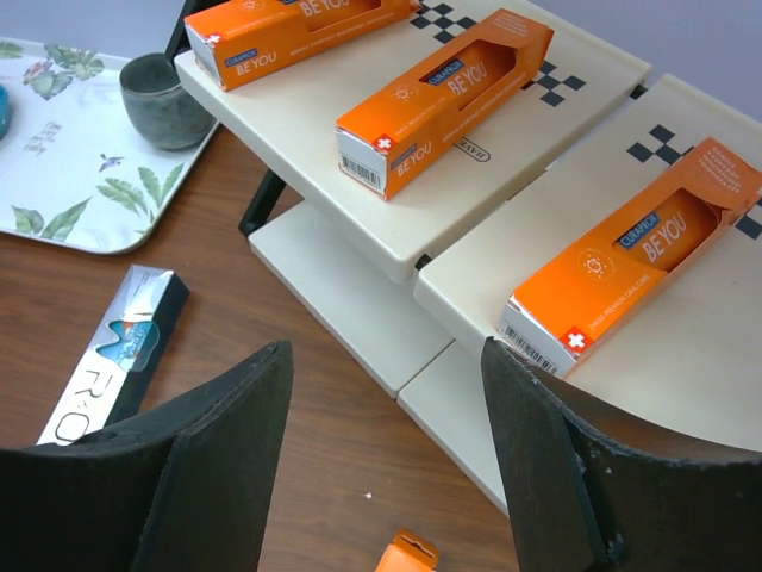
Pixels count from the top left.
Give the along-axis distance from the fingertip plane to the orange box near (400, 130). 13.2 cm in the pointing direction.
Could you work out how far sideways the hand must move to line up with the orange box near (400, 130)? 0.6 cm right.
